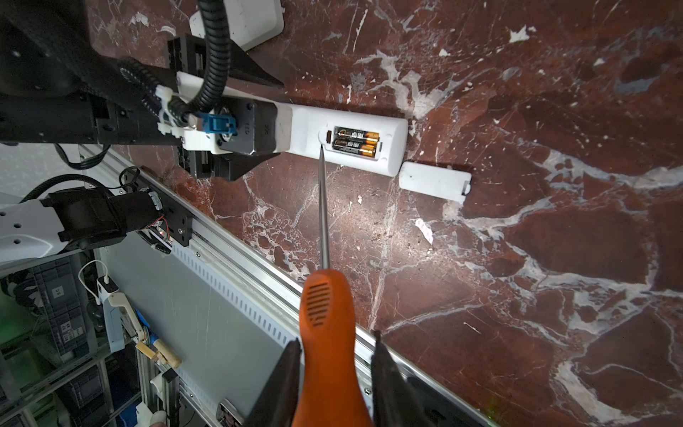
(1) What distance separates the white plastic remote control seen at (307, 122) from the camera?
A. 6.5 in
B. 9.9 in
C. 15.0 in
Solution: B
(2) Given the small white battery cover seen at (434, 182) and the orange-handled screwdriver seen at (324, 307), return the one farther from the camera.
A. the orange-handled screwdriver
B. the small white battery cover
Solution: B
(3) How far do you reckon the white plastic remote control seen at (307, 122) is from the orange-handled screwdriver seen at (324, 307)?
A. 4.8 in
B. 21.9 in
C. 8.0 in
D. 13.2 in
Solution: C
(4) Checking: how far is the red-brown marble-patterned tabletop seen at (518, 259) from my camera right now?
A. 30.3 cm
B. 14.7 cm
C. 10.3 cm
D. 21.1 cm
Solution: D
